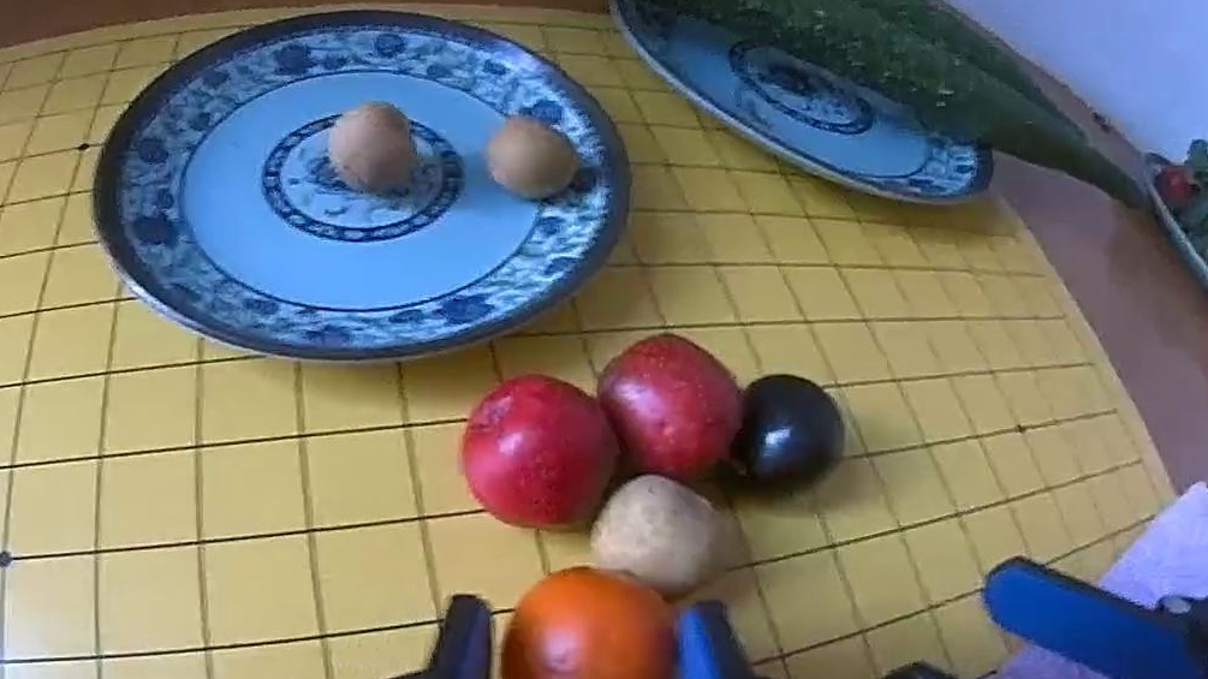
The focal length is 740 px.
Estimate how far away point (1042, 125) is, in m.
0.247
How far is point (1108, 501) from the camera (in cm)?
20.8
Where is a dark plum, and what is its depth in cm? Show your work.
Location: (787, 430)
Endpoints: (777, 495), (806, 378)
Span in the image = sqrt((806 - 777)**2 + (495 - 378)**2) = 121 px
True span ~ 2.7 cm
Depth = focal length * true span / span in the image = 740 * 2.7 / 121 = 16.5 cm
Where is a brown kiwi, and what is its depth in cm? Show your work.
Location: (661, 532)
Endpoints: (604, 509), (732, 567)
Span in the image = sqrt((732 - 604)**2 + (567 - 509)**2) = 141 px
True span ~ 2.8 cm
Depth = focal length * true span / span in the image = 740 * 2.8 / 141 = 14.7 cm
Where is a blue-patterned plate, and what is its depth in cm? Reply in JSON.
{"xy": [226, 284], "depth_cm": 16.1}
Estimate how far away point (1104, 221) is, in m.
0.327
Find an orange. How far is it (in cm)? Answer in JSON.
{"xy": [589, 659], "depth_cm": 11.4}
